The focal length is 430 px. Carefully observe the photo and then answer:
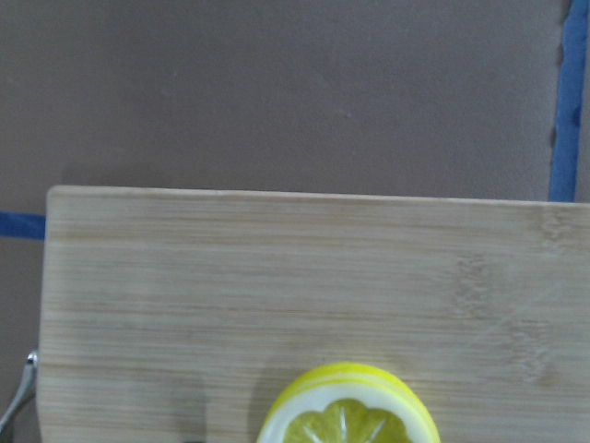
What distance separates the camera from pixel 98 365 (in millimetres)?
155

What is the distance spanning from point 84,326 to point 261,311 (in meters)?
0.07

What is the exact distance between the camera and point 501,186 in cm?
17.1

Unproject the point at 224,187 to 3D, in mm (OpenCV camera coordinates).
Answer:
(-29, -13, 174)

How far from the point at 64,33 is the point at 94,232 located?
0.09m

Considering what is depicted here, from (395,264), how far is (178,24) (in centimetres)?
13.1

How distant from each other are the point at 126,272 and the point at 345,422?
0.09 meters

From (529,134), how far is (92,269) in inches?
6.97

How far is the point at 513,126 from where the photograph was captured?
0.17 metres

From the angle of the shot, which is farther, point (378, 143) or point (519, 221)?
point (378, 143)

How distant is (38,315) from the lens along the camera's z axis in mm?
174

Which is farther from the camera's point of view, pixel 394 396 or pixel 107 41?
pixel 107 41

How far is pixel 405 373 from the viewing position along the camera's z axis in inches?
6.00

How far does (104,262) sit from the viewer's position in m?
0.16

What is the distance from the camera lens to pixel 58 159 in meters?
0.18

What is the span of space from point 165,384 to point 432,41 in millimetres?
169

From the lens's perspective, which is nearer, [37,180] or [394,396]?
[394,396]

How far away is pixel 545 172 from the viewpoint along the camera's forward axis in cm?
17.1

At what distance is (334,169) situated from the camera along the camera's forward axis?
173mm

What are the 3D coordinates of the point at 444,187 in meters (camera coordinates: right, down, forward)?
(0.060, -0.013, 0.172)

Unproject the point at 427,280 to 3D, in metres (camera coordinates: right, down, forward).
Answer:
(0.047, 0.021, 0.153)
